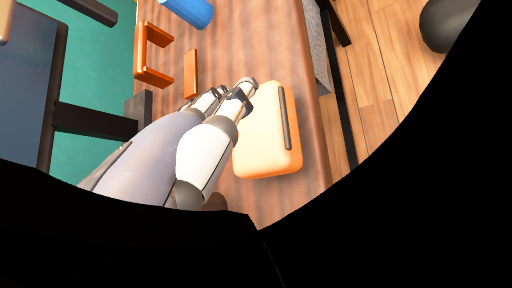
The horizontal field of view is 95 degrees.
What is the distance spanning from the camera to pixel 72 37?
1.606m

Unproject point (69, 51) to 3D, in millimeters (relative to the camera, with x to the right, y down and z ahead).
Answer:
(-1241, -616, 1572)

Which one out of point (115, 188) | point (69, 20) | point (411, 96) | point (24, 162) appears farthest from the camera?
point (69, 20)

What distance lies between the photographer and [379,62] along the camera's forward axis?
107.7cm

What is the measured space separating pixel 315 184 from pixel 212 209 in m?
0.194

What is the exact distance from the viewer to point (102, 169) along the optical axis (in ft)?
0.290

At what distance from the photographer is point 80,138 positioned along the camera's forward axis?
1512 millimetres

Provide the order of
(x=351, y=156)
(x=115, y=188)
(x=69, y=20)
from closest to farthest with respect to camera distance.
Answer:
1. (x=115, y=188)
2. (x=351, y=156)
3. (x=69, y=20)

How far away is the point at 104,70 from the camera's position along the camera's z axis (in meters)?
1.733

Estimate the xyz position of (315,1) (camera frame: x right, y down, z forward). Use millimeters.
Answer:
(226, -542, 898)

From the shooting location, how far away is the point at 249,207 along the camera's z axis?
441mm

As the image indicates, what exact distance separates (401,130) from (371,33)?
1332 millimetres

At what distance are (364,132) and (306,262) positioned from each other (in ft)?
3.792

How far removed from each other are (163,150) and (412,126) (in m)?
0.095

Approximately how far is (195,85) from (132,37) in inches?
71.93

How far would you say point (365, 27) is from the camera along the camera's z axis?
1.140m

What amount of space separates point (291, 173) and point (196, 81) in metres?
0.344

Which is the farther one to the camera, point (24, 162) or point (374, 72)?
point (374, 72)

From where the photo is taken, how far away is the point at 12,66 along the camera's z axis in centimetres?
47.7

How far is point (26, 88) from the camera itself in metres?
0.487

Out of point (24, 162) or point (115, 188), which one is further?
point (24, 162)

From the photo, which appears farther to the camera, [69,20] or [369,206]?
[69,20]

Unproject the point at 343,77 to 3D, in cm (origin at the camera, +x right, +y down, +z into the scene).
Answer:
(43.1, -32.8, 116.4)
